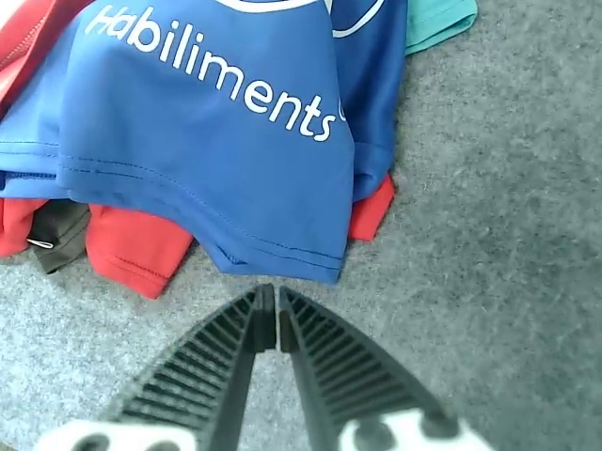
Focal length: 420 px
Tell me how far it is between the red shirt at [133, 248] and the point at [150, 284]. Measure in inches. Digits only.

1.1

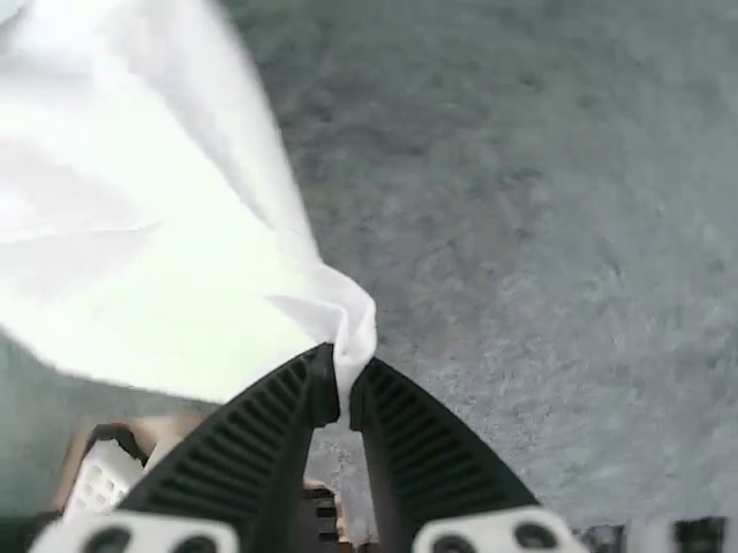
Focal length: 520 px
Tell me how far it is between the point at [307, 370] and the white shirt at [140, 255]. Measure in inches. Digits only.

4.5

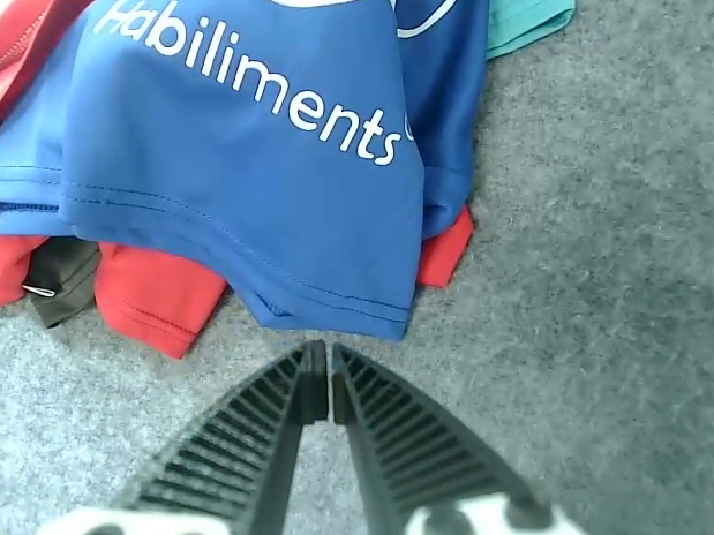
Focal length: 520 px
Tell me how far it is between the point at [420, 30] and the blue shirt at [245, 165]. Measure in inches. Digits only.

3.7

